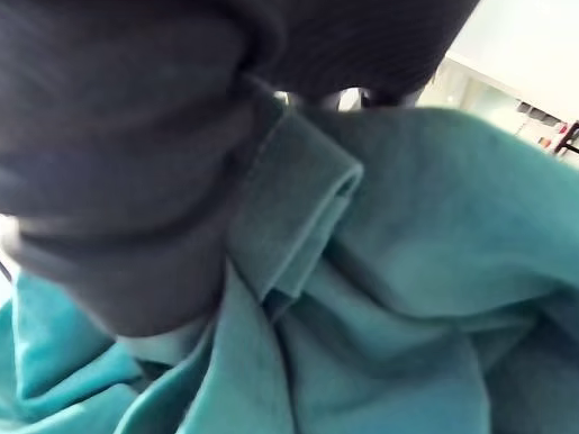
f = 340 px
Operator: Determine whether the spot at pixel [123, 7] is positioned at a distance of less than 2 cm from the camera. (yes/no)
Robot: no
Operator: How far is the spot at pixel [249, 210] from the spot at pixel [119, 10]?
Robot: 4.7 cm
Operator: Work out which of the spot at pixel [74, 69] and the spot at pixel [249, 210] is closer to the camera.
Robot: the spot at pixel [74, 69]
Operator: How far away from the viewer does the spot at pixel [501, 201] sit?
Robot: 7.1 cm
Operator: The spot at pixel [232, 249] — depth?
Robot: 7.5 cm
Operator: From the camera's viewpoint, is the spot at pixel [292, 255] closer in than the spot at pixel [119, 10]? (yes/no)
Robot: no
